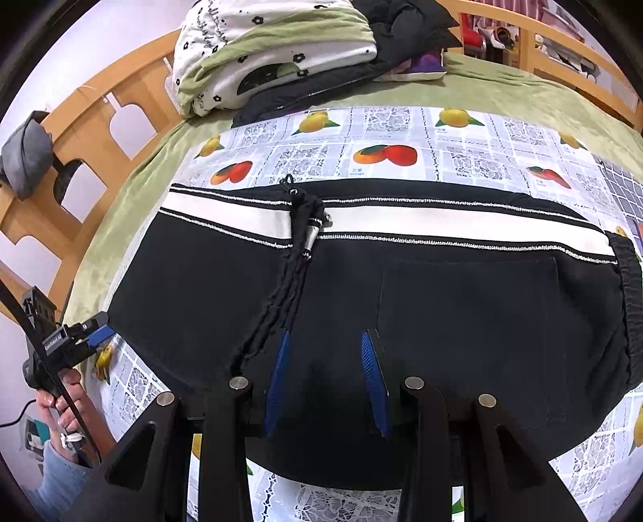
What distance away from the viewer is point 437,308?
17.5 centimetres

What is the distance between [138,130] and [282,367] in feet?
2.835

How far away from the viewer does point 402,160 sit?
0.906 ft

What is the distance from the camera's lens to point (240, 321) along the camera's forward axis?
206 millimetres

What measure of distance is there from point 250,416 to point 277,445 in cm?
11.5

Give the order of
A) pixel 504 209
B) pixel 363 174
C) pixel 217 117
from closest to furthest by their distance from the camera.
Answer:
pixel 504 209 → pixel 363 174 → pixel 217 117

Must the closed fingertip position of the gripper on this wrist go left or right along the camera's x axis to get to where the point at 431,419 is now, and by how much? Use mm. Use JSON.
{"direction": "right", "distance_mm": 30}

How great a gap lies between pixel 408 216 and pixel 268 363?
0.189 metres

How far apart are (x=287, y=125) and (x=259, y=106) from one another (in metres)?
0.128

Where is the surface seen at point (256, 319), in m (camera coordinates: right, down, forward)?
(-0.060, 0.039, 0.206)

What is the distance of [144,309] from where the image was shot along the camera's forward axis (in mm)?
231

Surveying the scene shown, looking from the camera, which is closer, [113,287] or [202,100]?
[113,287]

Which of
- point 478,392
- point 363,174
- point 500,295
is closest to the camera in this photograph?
point 478,392

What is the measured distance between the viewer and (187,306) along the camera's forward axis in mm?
223

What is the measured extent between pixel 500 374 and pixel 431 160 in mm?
253

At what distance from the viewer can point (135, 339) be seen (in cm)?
21.1

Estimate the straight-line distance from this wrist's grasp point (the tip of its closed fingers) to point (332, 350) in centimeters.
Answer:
5.9

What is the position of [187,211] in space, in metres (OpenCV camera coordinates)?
(-0.190, -0.086, 0.296)

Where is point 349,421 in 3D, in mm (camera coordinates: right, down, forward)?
(16, 103, 151)

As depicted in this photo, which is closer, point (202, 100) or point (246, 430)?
point (246, 430)

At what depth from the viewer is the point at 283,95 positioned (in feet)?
1.399

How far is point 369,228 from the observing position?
23.5cm

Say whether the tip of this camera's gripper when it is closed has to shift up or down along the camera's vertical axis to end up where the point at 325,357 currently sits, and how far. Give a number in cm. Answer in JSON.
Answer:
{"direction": "down", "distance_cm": 2.7}

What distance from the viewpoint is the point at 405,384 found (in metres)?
0.077

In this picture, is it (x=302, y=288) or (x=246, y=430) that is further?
(x=302, y=288)

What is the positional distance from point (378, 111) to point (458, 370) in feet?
1.317

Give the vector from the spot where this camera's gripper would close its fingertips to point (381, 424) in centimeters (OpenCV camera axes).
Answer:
(1.7, 1.3, -6.0)
